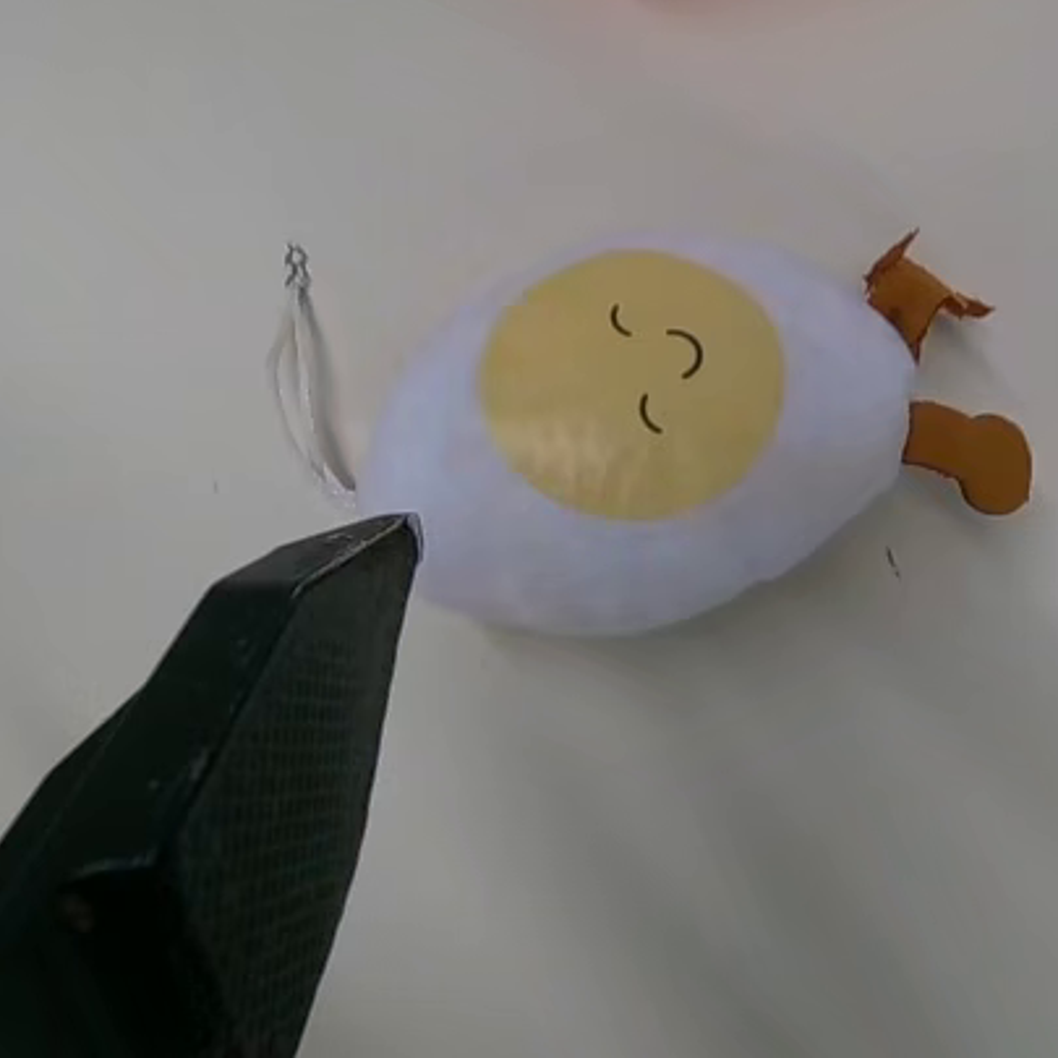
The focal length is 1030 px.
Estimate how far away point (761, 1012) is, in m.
0.166
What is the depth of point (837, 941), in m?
0.169
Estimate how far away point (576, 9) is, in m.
0.219
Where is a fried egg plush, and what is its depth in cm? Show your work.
Location: (641, 429)
Opposite edges: (618, 241), (736, 596)
Size in the image = √((736 - 618)² + (596 - 241)²) = 374 px
True size ≈ 6.2 cm
Depth = focal length × true size / size in the image = 1030 × 6.2 / 374 = 17.1 cm
